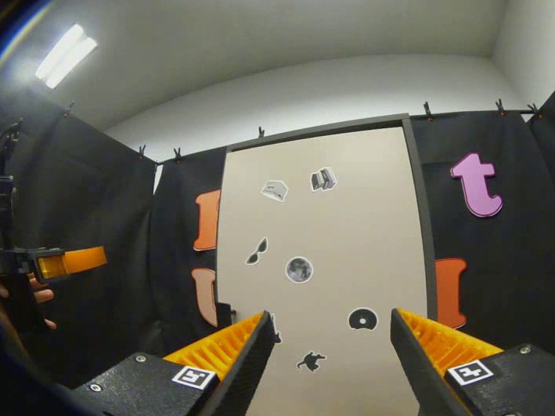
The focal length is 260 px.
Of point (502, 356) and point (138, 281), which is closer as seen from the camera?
point (502, 356)

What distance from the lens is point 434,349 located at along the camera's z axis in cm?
7.4

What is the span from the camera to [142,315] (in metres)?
0.89

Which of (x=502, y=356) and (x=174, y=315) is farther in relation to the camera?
(x=174, y=315)

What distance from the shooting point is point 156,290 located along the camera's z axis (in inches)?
36.44

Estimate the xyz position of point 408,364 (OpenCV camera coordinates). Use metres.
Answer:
(0.055, 0.085, 0.083)

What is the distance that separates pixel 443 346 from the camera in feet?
0.24

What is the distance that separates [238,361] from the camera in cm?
8.2

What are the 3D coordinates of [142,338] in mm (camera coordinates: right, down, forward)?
(-624, 627, 834)

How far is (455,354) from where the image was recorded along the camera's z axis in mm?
64

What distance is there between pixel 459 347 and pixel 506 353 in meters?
0.02

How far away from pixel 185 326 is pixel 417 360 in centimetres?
96.4

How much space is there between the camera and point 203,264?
89.5cm

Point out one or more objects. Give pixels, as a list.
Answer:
- tall cabinet (327,286)

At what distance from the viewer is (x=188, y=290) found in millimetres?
874

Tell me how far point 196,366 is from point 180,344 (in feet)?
3.19

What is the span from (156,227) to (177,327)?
49.8cm
